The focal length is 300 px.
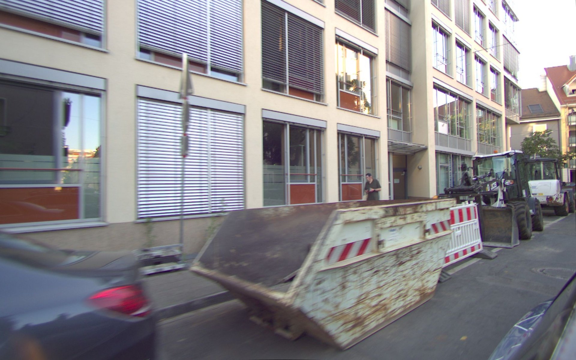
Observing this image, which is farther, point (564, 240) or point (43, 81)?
point (564, 240)

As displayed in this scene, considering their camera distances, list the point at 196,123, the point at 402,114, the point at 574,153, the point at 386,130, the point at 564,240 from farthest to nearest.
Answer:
1. the point at 574,153
2. the point at 402,114
3. the point at 386,130
4. the point at 564,240
5. the point at 196,123

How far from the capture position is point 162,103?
21.0 ft

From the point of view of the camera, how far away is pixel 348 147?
43.0ft

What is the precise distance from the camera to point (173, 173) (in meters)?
6.54

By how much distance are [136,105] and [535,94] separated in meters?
58.3

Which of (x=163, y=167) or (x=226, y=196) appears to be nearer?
(x=163, y=167)

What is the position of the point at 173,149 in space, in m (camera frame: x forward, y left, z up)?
(6.56, 2.44, 0.56)

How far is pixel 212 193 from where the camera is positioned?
278 inches

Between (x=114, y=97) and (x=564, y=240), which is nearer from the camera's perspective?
(x=114, y=97)

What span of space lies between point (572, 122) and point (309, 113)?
49714 millimetres

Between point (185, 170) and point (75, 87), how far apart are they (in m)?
2.48

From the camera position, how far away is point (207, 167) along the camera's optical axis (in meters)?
7.02

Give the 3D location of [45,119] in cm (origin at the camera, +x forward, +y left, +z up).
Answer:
(958, 768, 175)

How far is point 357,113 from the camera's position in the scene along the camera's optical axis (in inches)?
422

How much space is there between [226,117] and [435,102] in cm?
1176

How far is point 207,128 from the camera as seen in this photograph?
7.06m

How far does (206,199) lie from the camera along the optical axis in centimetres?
699

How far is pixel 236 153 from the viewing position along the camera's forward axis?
24.7ft

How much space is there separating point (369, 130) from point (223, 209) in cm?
650

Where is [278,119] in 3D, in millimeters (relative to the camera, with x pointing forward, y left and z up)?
(8419, 154, 1563)

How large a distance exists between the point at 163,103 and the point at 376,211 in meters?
4.88

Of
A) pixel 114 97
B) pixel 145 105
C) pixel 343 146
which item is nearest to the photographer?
pixel 114 97
